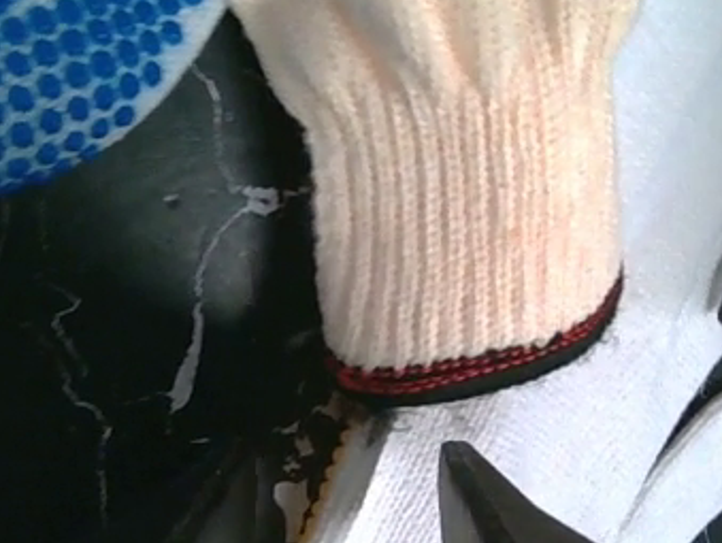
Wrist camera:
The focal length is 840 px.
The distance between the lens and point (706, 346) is 0.208 m.
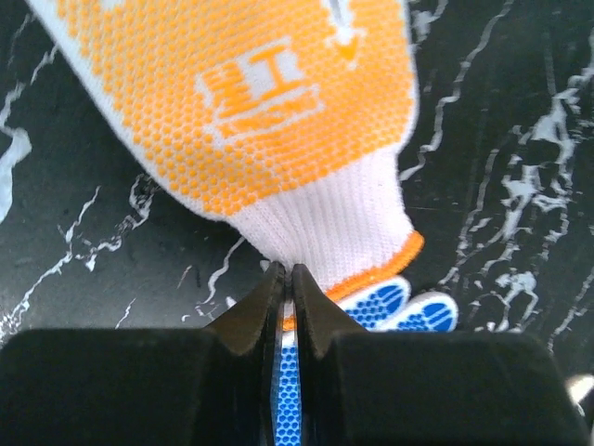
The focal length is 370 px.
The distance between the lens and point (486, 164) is 0.181 m.
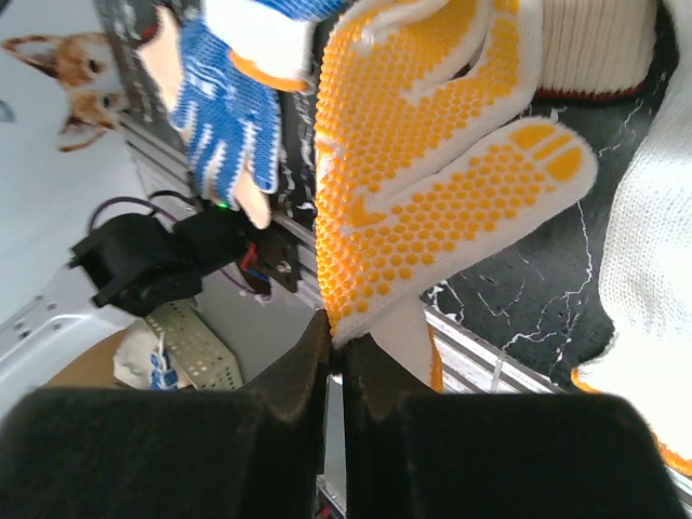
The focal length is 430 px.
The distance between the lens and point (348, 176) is 0.124 m.
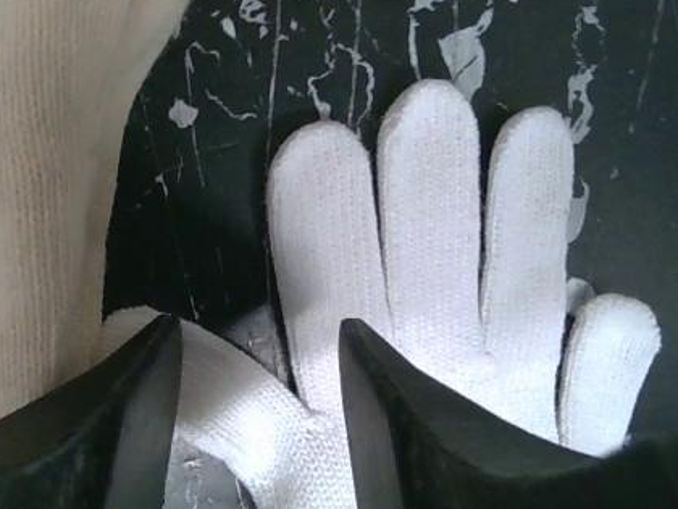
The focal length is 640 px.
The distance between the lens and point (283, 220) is 0.157 m.
